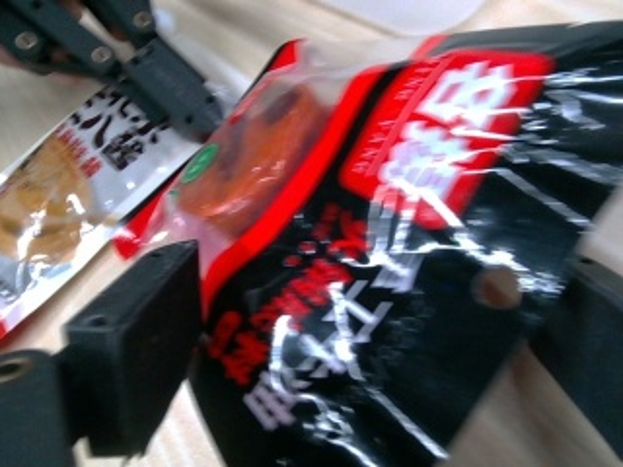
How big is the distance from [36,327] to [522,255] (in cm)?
18.7

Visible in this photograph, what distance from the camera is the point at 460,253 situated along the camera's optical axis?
75 millimetres

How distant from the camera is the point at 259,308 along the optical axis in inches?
3.67

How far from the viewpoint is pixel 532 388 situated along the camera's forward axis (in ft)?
0.344

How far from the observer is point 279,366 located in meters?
0.086

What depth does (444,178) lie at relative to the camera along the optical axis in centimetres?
8.1

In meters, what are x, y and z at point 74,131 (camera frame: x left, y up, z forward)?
(0.108, 0.047, 0.194)

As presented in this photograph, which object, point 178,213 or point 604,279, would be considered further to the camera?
point 178,213

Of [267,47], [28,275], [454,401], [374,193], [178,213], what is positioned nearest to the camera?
[454,401]

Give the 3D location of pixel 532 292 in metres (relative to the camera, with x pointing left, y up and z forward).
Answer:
(-0.033, -0.009, 0.061)

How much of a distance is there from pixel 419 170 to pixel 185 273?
5.1cm

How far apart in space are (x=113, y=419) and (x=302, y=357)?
0.034m

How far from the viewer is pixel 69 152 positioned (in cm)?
18.9

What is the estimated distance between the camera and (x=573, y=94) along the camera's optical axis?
0.075 m

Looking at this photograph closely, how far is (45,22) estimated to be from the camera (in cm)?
14.5

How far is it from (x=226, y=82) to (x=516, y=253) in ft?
0.558

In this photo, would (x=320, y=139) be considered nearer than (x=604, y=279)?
No
